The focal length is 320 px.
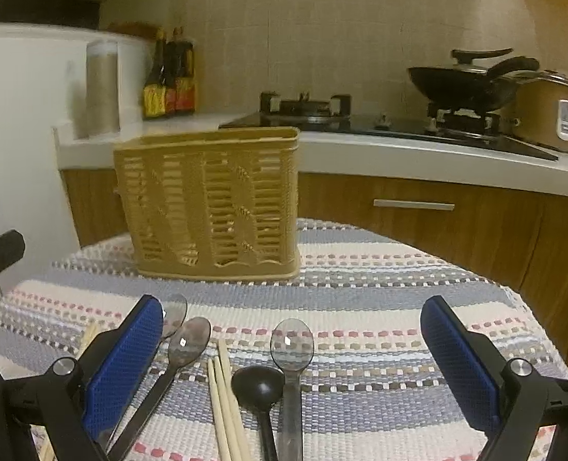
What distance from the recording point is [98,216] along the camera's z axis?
591mm

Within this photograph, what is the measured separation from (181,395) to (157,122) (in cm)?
75.9

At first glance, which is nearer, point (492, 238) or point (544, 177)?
point (544, 177)

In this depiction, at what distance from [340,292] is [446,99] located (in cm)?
61.9

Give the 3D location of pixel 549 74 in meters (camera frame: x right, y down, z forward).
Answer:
(0.823, -0.474, 0.632)

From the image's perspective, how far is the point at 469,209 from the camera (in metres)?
0.490

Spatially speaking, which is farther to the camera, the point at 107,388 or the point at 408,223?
the point at 408,223

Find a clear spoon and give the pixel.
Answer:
(293, 358)

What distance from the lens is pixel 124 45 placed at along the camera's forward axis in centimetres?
68.0

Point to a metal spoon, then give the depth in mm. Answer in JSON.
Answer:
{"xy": [185, 350], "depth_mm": 241}

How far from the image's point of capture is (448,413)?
174 millimetres

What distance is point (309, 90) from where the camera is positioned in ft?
3.183

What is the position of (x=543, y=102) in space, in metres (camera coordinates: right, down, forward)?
(0.779, -0.373, 0.658)

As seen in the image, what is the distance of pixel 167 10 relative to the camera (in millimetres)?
869

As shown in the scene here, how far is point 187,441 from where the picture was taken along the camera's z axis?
0.167 m

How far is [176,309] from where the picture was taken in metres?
0.288

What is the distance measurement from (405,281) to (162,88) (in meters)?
0.789

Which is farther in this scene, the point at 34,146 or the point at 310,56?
the point at 310,56

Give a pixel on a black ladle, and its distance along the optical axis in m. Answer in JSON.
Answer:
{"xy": [262, 399], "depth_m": 0.194}

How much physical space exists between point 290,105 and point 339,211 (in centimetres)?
34.9
